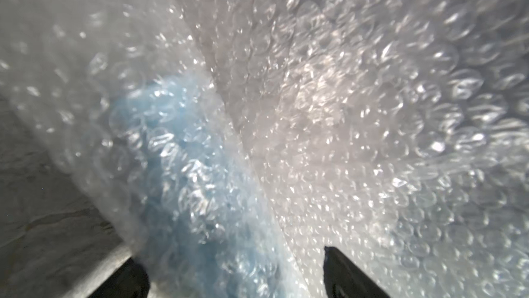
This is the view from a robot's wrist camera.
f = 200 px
alignment offset from the tool axis to the bubble wrap @ column 372, row 82 (centimeters; use signs: + is left and up) ... (-5.0, 7.4)
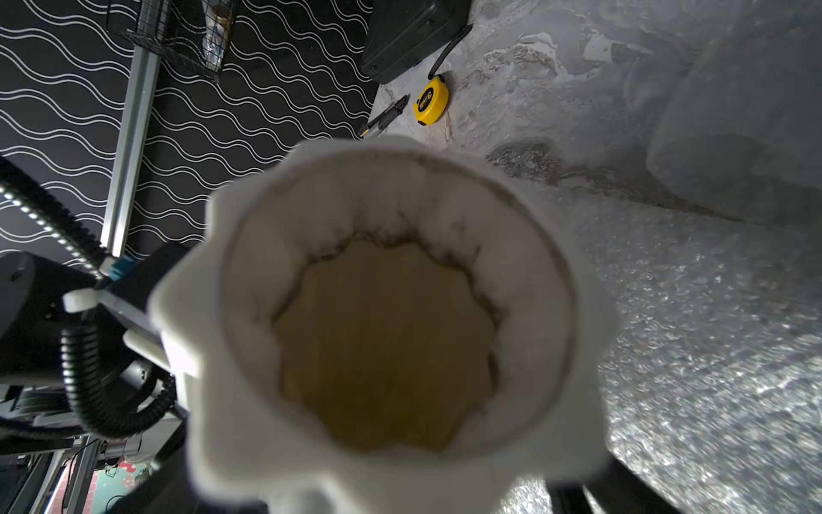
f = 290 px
alignment offset from the tool axis to the tape measure @ column 432, row 102 (centimeters; use signs: + is left and up) ... (-4.5, 8.3)
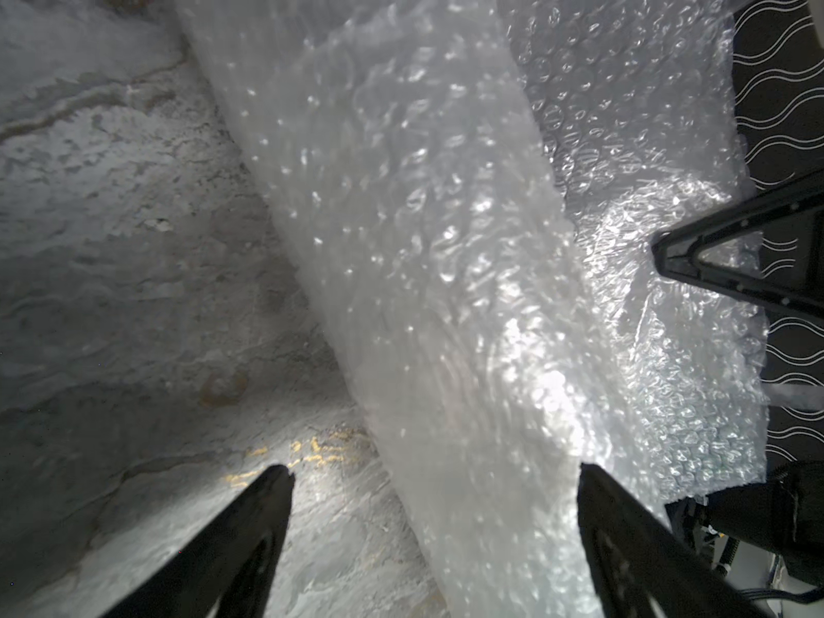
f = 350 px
alignment offset from the tool axis to the bubble wrap @ column 625, row 65 (centimeters; positive means left and up) ... (-8.7, 10.5)
